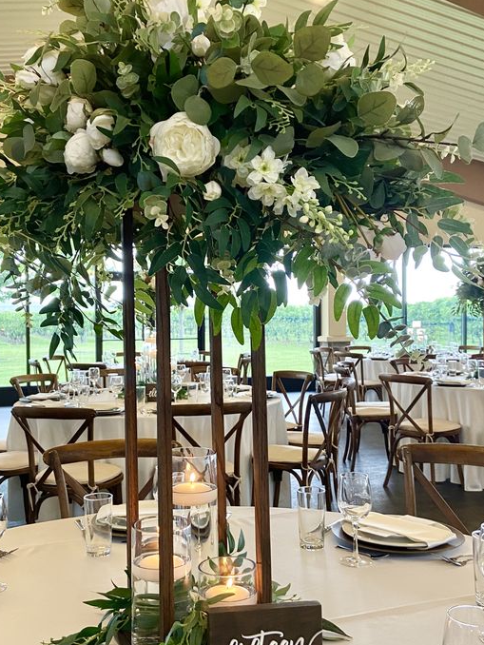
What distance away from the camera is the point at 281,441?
5.07 meters

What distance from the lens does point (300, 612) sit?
3.57 feet

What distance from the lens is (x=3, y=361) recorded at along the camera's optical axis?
1123 centimetres

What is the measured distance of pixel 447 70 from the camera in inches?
362

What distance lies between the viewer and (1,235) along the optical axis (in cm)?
117

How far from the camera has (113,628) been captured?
1228mm

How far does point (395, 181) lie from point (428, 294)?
12.9m

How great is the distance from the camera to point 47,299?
126 cm

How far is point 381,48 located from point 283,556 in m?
1.18

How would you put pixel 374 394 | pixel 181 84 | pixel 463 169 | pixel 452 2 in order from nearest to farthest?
pixel 181 84 < pixel 452 2 < pixel 374 394 < pixel 463 169

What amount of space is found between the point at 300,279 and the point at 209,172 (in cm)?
21

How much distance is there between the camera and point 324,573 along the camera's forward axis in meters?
1.61

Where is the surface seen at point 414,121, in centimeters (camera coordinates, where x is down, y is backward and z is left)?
(-31, -110, -27)

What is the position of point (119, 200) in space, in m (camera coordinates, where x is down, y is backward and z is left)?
(-0.18, -1.04, 0.18)

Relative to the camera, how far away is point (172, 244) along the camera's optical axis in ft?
3.29

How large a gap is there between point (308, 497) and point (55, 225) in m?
1.01

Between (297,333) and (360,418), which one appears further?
(297,333)

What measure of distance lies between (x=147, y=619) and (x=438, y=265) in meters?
0.73

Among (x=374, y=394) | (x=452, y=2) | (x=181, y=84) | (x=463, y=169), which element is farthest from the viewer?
(x=463, y=169)

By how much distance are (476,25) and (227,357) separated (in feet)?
18.2

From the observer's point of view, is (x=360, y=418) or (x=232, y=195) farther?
(x=360, y=418)

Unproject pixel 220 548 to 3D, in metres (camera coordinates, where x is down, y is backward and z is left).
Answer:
(0.46, -1.41, 0.04)

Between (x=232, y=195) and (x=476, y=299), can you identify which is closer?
(x=232, y=195)
